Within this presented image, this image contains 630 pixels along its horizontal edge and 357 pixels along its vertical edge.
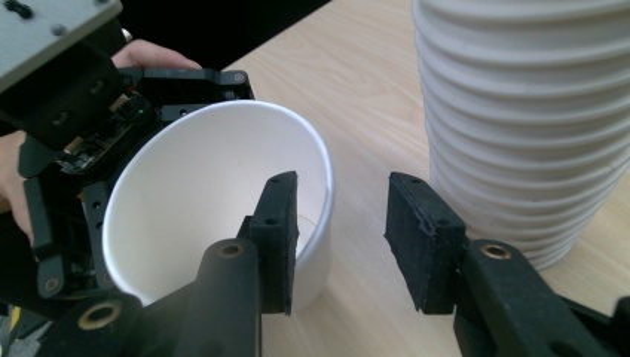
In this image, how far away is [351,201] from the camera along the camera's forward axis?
26.6 cm

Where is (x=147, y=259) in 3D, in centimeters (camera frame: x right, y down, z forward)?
(-6.2, 3.0, 11.9)

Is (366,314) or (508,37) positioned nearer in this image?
(508,37)

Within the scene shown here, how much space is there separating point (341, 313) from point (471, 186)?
4.72 inches

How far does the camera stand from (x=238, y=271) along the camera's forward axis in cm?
6.0

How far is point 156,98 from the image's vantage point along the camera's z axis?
172mm

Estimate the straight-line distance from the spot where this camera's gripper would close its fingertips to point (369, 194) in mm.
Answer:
156

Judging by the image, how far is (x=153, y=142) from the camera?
132 millimetres

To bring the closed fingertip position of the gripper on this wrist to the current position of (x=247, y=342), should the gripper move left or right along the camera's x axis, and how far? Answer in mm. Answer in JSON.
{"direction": "left", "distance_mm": 18}

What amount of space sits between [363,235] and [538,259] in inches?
4.31

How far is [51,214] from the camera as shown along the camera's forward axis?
0.133 m

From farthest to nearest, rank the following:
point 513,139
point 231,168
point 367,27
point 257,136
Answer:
point 367,27 > point 231,168 > point 257,136 > point 513,139

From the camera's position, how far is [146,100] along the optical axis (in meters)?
0.155

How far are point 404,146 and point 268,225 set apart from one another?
23.3 centimetres

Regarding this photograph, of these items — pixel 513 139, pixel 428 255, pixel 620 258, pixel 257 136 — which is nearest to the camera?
pixel 428 255

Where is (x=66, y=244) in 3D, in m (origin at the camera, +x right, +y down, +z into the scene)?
(-0.103, 0.028, 0.133)

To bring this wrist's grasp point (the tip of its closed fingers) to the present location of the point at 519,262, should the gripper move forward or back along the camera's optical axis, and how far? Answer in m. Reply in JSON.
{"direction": "back", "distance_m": 0.046}

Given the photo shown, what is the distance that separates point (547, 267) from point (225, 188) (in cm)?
19.5

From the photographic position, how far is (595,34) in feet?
0.274

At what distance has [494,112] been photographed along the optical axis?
0.112 m

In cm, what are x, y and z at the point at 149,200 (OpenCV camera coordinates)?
(-6.7, 0.9, 13.0)

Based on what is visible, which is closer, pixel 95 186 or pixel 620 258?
pixel 95 186

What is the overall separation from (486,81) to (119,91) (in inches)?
6.05

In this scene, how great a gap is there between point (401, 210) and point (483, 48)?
0.055 m

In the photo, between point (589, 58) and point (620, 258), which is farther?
point (620, 258)

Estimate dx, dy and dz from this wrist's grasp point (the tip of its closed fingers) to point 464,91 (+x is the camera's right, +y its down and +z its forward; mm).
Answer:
(45, -38, 3)

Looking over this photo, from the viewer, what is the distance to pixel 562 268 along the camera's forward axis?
7.50 inches
